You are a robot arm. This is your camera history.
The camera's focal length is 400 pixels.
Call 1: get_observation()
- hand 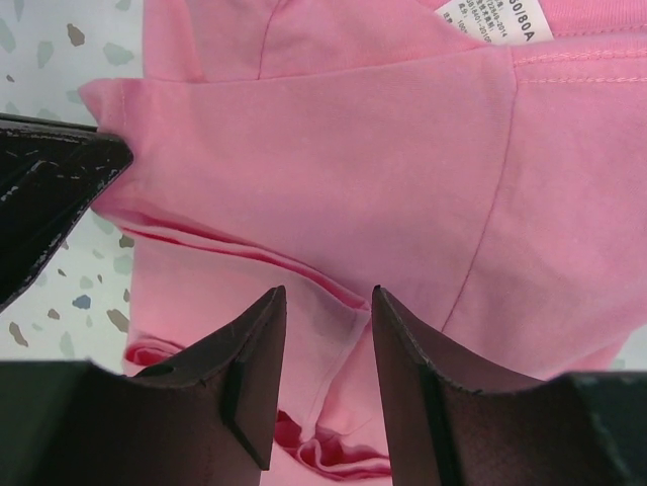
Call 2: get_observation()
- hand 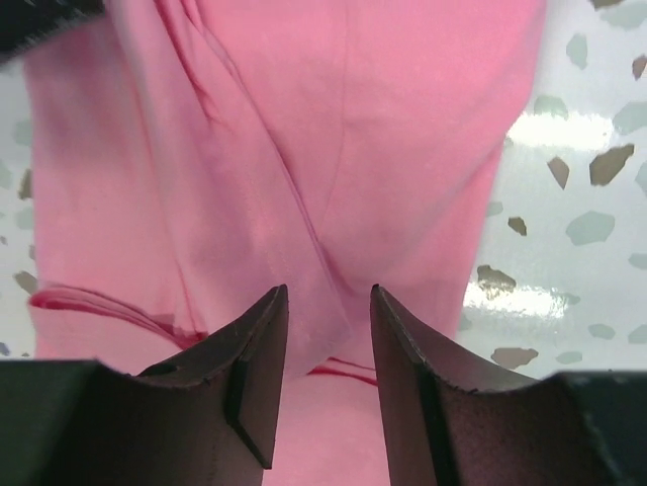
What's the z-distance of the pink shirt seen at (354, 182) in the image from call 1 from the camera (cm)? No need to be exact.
17

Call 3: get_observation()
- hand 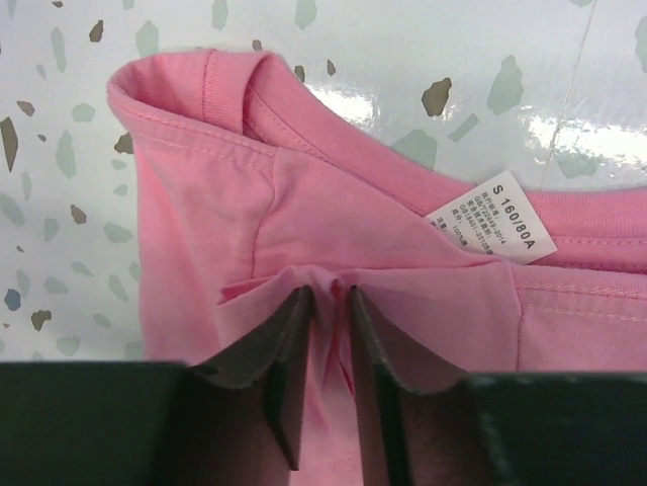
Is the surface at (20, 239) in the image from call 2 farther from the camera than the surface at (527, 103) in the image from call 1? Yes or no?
Yes.

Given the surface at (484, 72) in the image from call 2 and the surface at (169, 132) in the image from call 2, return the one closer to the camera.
surface at (484, 72) in the image from call 2

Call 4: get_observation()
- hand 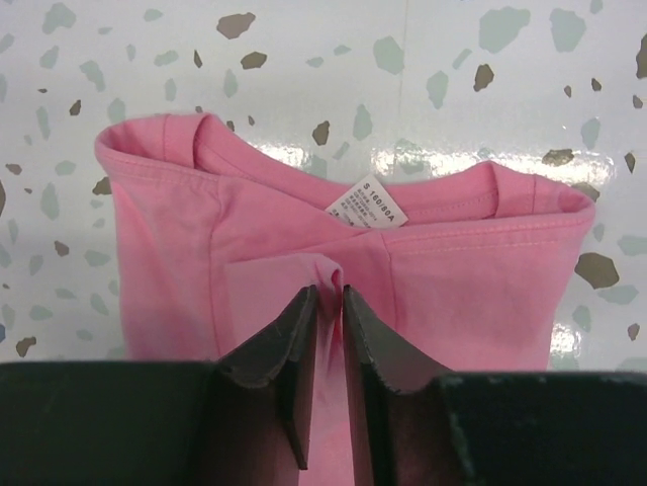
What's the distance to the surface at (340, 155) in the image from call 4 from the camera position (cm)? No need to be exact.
21

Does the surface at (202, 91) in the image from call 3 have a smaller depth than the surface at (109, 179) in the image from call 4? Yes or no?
Yes.

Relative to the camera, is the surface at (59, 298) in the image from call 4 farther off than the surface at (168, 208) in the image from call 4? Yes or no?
Yes.

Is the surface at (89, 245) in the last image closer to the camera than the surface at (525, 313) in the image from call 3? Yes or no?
No.

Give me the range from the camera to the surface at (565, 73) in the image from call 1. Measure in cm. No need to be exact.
13

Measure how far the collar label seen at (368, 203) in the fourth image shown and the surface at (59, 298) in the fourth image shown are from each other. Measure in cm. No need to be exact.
21

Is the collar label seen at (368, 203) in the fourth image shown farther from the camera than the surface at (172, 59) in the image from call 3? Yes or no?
Yes.

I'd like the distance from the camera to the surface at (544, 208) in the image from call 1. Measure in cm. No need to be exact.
14

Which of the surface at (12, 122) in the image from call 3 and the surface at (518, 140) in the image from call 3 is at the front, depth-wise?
surface at (518, 140) in the image from call 3

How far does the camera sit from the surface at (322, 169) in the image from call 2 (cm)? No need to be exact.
17

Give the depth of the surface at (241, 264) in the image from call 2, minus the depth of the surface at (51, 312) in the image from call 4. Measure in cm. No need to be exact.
-6

